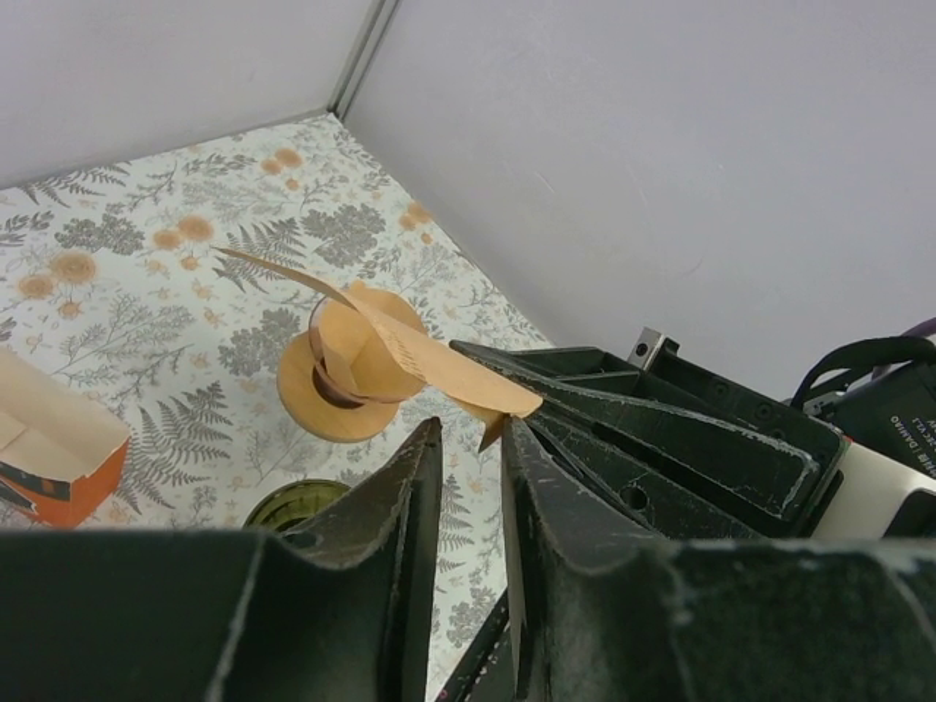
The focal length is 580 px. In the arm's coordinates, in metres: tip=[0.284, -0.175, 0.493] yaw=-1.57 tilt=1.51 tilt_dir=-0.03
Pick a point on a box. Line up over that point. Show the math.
Box: at (63, 445)
Where the gripper would land: (202, 668)
Offset right in the picture ≈ -0.146 m
Offset up in the picture ≈ 0.122 m
Picture right, in the arm's axes = (cos(yaw), sin(yaw)) = (cos(-1.57), sin(-1.57)) = (0.001, -1.000)
Picture up, in the arm's axes = (-sin(yaw), cos(yaw)) = (1.000, 0.001)
Move = offset right · picture right + offset up · picture up = -0.146 · (0.001, -1.000) + 0.122 · (1.000, 0.001) = (0.122, 0.146) m
Goal = tip + move = (0.284, -0.175) + (0.122, 0.146) = (0.406, -0.029) m
Distance to move = √(0.122² + 0.146²) = 0.190 m
Already lined up (within 0.02 m)? 0.190 ≥ 0.02, so no
